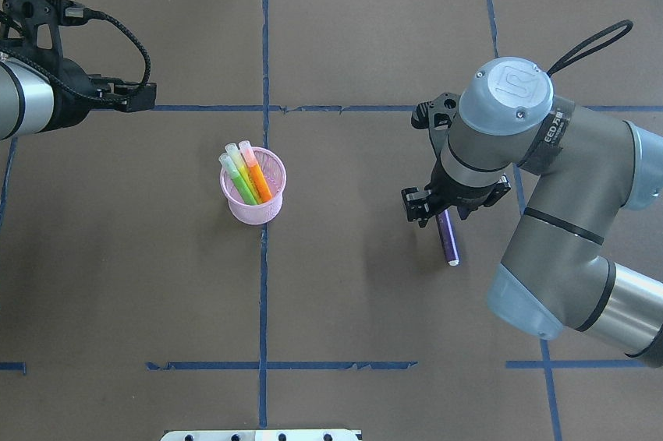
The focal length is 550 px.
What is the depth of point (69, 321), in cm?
77.4
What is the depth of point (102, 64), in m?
0.927
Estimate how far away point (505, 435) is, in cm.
72.9
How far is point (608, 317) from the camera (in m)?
0.497
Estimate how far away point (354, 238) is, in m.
0.822
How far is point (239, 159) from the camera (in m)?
0.755
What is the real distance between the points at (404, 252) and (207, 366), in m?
0.329
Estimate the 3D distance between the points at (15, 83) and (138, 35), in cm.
50.0
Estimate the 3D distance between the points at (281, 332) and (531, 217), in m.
0.388
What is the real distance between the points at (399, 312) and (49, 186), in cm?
56.4
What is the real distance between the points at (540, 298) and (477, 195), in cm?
16.9
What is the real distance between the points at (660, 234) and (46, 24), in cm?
88.6
